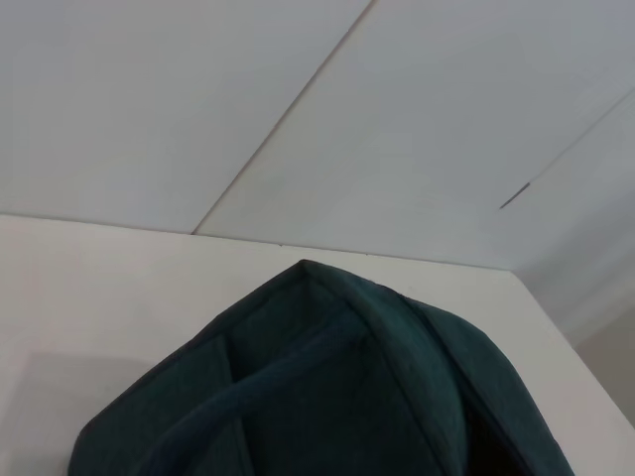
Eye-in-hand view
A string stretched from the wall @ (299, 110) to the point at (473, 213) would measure 33.4 centimeters.
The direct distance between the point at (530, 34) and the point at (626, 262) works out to 84.4 centimeters.
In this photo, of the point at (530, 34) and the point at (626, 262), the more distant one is the point at (626, 262).
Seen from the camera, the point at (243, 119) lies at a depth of 40.9 centimeters.
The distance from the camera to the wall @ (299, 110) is 42.6 centimeters.
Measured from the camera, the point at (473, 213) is 69.1 centimeters away.
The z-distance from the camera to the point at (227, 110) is 39.6 centimeters.
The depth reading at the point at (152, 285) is 42.4 centimeters.
